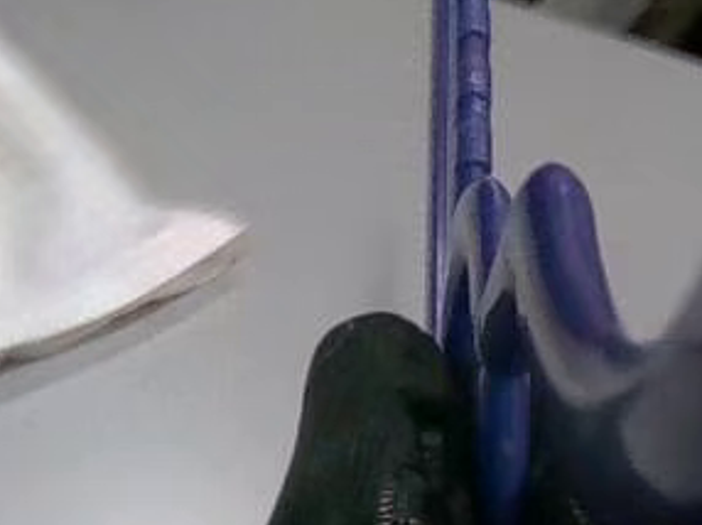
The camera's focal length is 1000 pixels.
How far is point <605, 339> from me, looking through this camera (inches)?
about 3 in
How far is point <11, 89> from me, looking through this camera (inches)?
about 13 in
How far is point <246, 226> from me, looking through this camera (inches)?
about 13 in
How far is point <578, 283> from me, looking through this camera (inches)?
about 3 in
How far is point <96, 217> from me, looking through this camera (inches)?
about 12 in
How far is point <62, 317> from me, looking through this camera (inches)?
about 11 in
